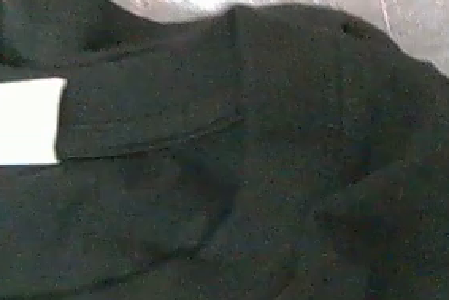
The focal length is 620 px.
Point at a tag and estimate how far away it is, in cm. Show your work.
Location: (18, 121)
Edge pixels: (19, 81), (19, 165)
Size in the image = 165 - 81 = 84 px
Real size ≈ 2.7 cm
Depth = focal length · real size / size in the image = 620 · 2.7 / 84 = 19.9 cm
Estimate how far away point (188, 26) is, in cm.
21.4
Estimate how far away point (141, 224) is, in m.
0.177
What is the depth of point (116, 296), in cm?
17.1
